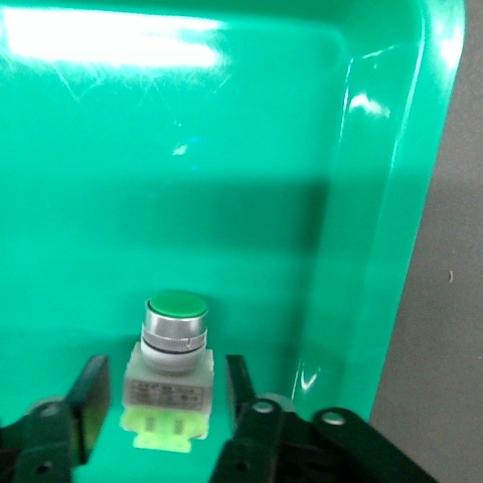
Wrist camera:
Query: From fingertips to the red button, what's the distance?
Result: I can't see the red button here.
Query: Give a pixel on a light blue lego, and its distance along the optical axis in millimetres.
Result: I can't tell, because I don't see any light blue lego.
Query: What translation, sideways and vertical only, points the jaws at the white-grey green button at x=169, y=376?
Result: right: 1 millimetre, up: 11 millimetres
